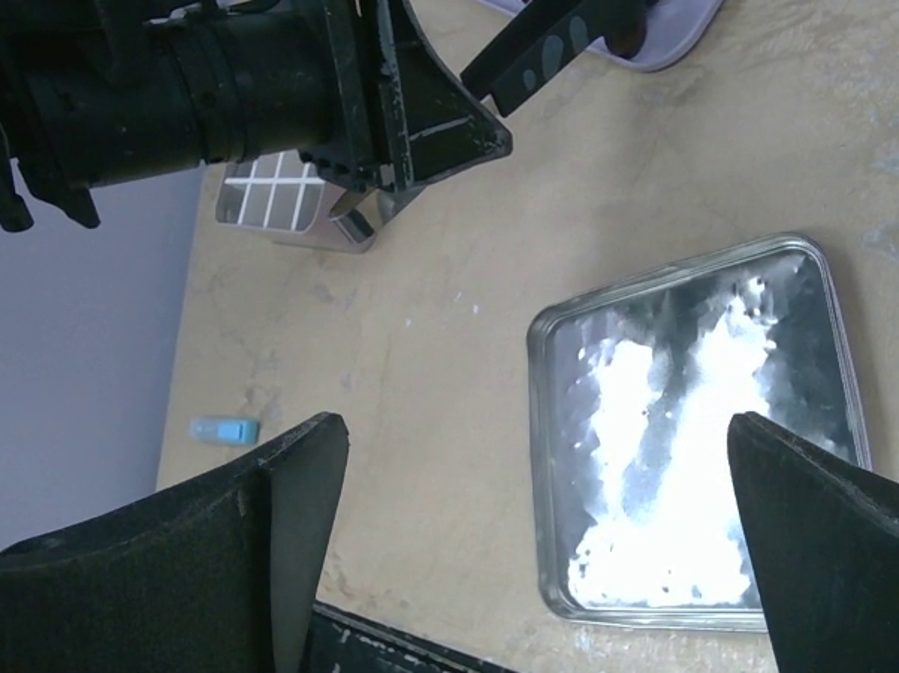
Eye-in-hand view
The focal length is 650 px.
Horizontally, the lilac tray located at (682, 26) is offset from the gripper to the right.
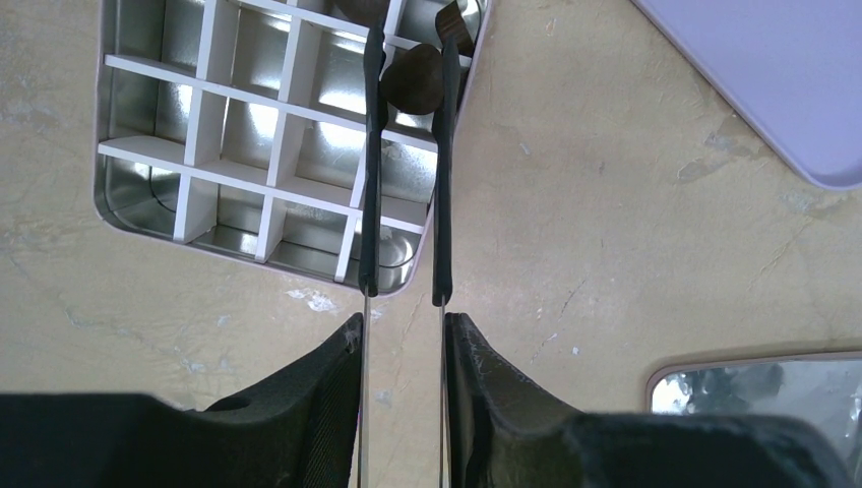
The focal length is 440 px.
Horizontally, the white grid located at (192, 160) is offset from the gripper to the left.
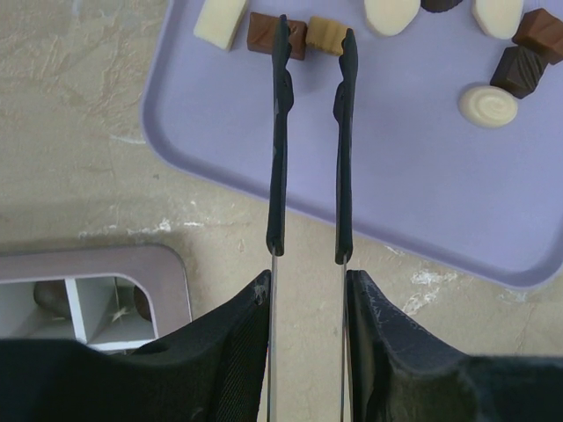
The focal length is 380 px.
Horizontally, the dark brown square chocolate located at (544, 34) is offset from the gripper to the right.
